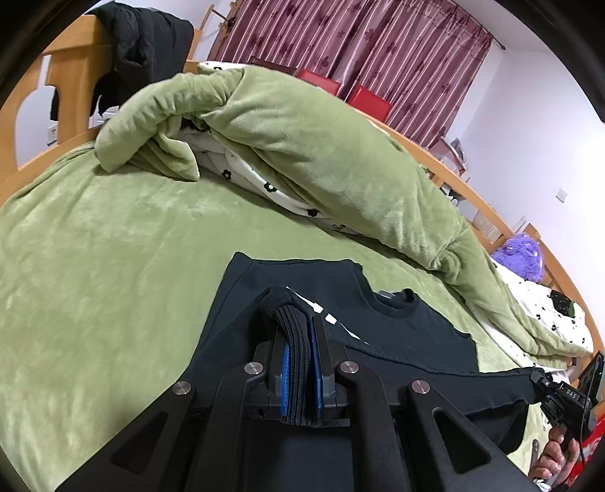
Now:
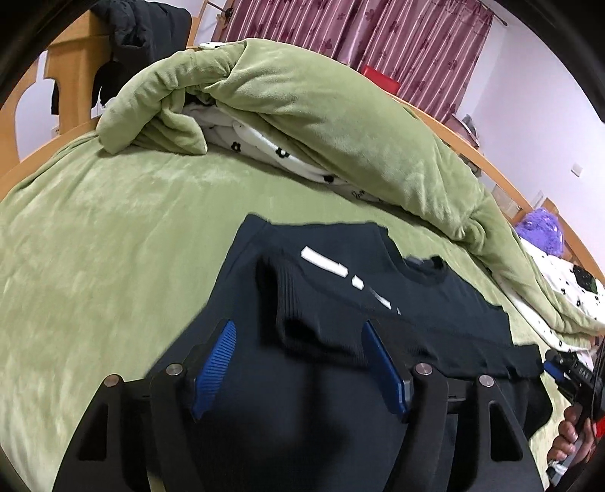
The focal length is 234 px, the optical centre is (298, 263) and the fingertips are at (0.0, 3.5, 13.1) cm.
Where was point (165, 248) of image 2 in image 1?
[163, 279]
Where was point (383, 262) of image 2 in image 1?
[355, 297]
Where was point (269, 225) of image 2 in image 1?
[255, 263]
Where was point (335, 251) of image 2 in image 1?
[312, 288]
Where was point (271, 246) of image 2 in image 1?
[257, 284]
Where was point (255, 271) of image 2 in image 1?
[243, 308]
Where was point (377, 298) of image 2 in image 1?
[348, 331]
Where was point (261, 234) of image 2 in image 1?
[248, 272]
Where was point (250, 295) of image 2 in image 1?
[241, 330]
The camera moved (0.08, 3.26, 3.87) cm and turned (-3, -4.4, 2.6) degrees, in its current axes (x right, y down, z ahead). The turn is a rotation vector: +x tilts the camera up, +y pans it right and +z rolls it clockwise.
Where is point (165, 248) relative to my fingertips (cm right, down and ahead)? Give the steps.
Same point in image 1: (163, 279)
Lens distortion: too large to triangulate
Depth by eye ≈ 23.9 cm
Right of the camera ≈ -15.4 cm
Down from the camera ≈ -1.8 cm
From the fingertips = (right, down, depth) - fingertips = (-15.4, -1.8, 23.9) - (0.0, 3.5, 13.1) = (-15.4, -5.3, 10.8) cm
Would closing now pinch that exact spot? no
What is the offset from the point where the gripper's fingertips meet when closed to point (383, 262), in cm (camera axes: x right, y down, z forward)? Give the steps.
Same point in image 1: (355, 297)
Lens distortion: too large to triangulate
Depth by eye ≈ 31.1 cm
Right of the camera ≈ 11.8 cm
Down from the camera ≈ -0.2 cm
From the fingertips = (right, down, depth) - fingertips = (11.8, -0.2, 31.1) - (0.0, 3.5, 13.1) = (11.8, -3.7, 18.0) cm
Would closing now pinch that exact spot? no
